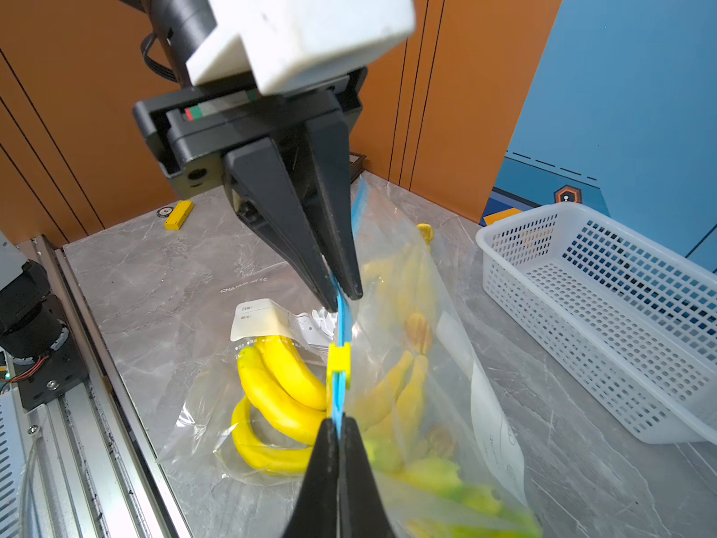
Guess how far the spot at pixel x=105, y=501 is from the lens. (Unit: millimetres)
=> About 314 mm.
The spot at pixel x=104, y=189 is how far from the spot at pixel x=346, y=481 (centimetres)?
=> approx 83.6 cm
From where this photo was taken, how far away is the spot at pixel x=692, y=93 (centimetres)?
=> Maybe 44.5 cm.
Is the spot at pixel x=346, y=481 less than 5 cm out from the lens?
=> No
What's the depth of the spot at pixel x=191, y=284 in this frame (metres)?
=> Around 0.533 m.
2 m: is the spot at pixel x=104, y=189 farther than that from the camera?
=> No
